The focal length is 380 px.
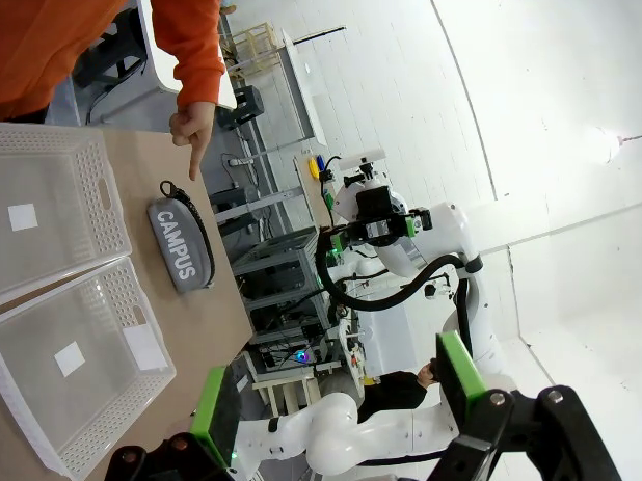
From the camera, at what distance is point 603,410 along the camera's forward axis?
8.475 ft

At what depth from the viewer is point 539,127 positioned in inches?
148.73

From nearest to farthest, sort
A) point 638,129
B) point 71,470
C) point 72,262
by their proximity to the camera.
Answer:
1. point 71,470
2. point 72,262
3. point 638,129

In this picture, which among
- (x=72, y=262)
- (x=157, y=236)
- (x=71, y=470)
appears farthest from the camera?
(x=157, y=236)

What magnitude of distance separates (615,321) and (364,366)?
3591 millimetres

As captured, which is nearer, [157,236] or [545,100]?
[157,236]

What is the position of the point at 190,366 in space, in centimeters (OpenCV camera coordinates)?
(-27.4, 26.3, 73.0)

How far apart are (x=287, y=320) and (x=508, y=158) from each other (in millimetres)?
3129

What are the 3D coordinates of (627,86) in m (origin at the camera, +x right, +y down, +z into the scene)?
(3.864, -1.972, 3.317)

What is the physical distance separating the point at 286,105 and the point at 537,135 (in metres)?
2.996

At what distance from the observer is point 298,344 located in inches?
106.89

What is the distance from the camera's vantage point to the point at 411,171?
4.234 metres

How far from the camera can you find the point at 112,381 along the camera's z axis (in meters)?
0.506

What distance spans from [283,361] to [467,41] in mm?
3937

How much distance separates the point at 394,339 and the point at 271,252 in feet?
3.458

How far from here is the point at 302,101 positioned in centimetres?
320.4

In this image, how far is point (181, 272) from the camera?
0.754 m

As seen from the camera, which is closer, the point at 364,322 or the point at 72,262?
the point at 72,262

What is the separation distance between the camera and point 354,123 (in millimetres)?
4231

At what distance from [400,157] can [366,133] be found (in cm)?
48.3

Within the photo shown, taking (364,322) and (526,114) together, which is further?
(526,114)

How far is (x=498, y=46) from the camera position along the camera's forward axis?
3674mm

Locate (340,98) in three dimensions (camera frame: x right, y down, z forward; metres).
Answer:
(0.222, -1.662, 4.192)
